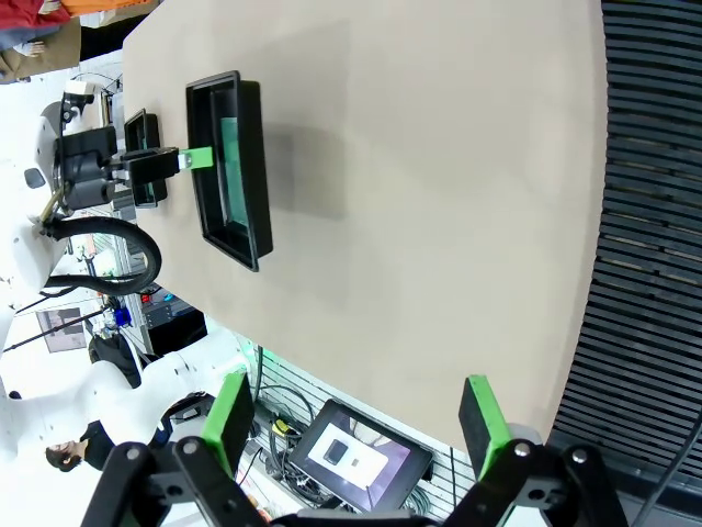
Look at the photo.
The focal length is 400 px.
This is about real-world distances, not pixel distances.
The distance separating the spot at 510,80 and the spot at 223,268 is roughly 20 inches.
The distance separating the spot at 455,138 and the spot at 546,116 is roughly 3 inches.
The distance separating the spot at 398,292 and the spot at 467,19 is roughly 10 inches.
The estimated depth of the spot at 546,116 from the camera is 9 inches.
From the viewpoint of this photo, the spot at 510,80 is 9 inches away.
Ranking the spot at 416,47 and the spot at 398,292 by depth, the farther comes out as the spot at 398,292.
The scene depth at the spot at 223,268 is 24 inches.
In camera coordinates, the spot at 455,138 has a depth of 11 inches.
